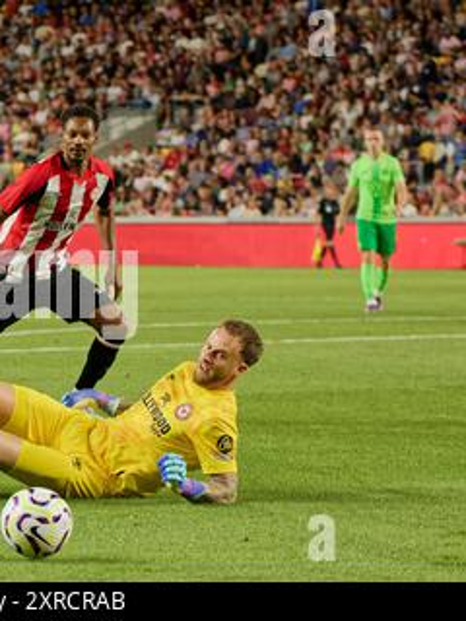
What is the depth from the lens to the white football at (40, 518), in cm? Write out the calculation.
Opposite edges: (0, 523), (73, 523)
Actual size parallel to the image plane ≈ 28.8 cm
Size in pixels = 73 - 0 = 73 px
Focal length ≈ 1750 px
Distance from the camera = focal length × actual size / size in pixels = 1750 × 28.8 / 73 = 690.4 cm
